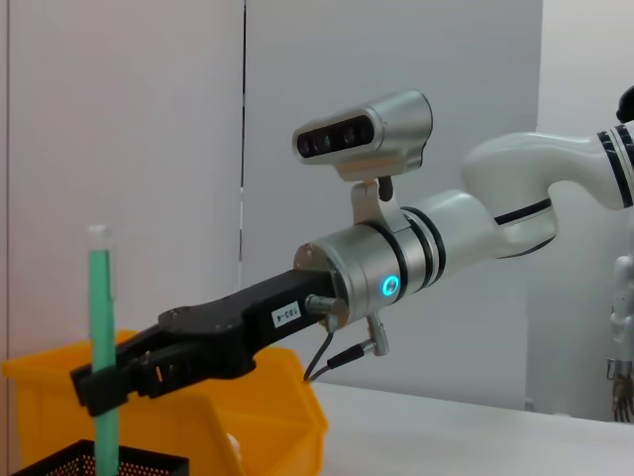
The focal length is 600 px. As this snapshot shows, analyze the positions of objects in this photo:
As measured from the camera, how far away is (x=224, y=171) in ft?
2.764

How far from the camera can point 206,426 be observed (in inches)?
15.75

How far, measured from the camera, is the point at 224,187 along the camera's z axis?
0.845 meters

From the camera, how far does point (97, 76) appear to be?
1.978 feet

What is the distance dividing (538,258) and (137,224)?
1977 millimetres

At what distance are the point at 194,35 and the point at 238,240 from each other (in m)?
0.291

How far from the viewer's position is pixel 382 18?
0.813m

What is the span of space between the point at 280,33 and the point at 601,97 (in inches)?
71.43

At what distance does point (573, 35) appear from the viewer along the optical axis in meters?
2.285

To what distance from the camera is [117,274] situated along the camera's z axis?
64.5cm

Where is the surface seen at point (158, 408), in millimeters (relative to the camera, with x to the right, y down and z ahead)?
(-103, 114, 414)

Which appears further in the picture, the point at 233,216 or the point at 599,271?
the point at 599,271

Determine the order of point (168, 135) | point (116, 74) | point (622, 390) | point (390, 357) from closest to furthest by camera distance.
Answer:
point (116, 74)
point (168, 135)
point (390, 357)
point (622, 390)

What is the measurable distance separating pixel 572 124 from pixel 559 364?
91.1 centimetres

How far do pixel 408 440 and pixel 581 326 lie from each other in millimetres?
1892

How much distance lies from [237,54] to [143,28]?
0.210 meters

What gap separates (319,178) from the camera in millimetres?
850

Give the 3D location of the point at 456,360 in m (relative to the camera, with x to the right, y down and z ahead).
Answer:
(0.194, 0.159, 0.803)

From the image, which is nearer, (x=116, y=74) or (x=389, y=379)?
(x=116, y=74)

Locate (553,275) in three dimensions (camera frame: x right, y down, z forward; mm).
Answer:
(927, 132, 2318)

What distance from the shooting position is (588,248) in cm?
227.6

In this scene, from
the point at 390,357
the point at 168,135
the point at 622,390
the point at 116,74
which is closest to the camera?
the point at 116,74

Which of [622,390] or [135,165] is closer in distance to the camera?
[135,165]
